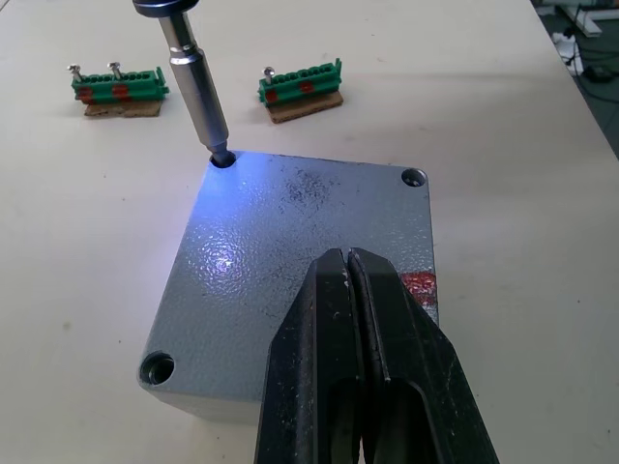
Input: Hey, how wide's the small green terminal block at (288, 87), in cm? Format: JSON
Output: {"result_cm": 1.4}
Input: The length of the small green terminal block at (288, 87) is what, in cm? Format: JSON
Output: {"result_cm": 4.6}
